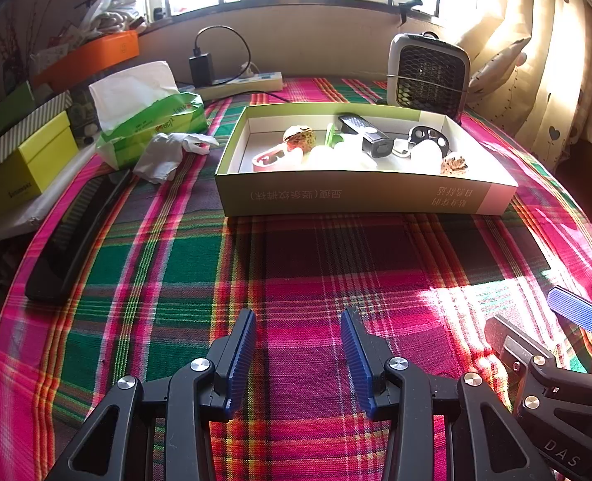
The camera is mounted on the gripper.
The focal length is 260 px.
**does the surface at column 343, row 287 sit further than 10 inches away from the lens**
No.

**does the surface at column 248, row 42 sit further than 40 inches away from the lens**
No.

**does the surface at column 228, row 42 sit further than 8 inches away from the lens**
Yes.

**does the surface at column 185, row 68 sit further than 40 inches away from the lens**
No.

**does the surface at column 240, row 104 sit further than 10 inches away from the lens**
Yes.

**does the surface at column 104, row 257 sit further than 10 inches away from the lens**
No.

